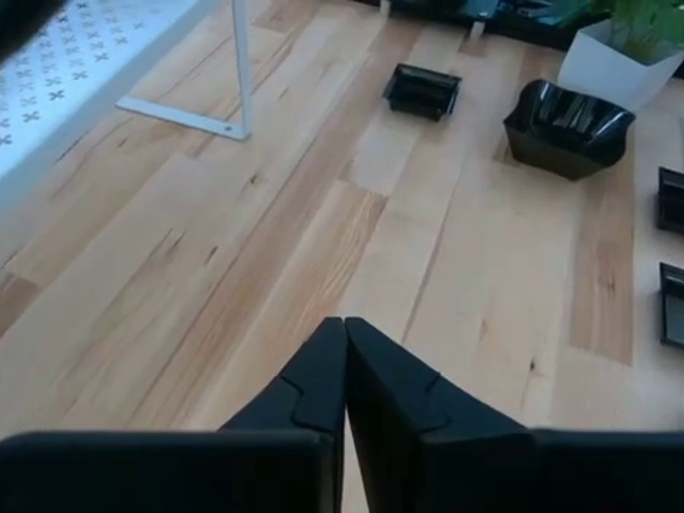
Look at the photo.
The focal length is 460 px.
need distance the surface at <364, 77> to the surface at <508, 173>
Give it in cm. Digits only.
=> 17.1
Out of the surface at <61, 314> and the surface at <552, 215>, which is closer in?
=> surface at <61, 314>
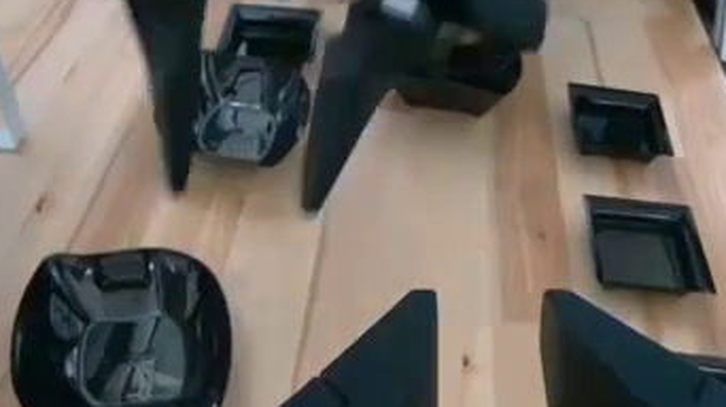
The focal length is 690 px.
need distance the surface at <24, 333> to the surface at <510, 107>
Give it in cm. Digits only.
=> 30.8
Out of the surface at <603, 333> and the surface at <678, 242>, which is closer in?
=> surface at <603, 333>
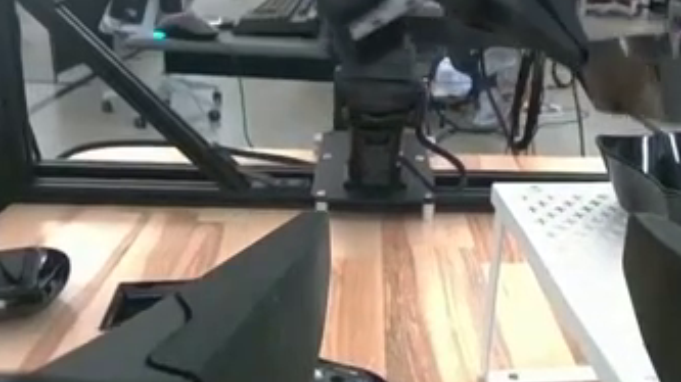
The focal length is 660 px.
need distance the surface at <506, 317> to the surface at <1, 148>
Give it in cm. Digits only.
=> 51.1
Out of the surface at <215, 340> and the surface at <401, 203>, which is closer in?
=> surface at <215, 340>
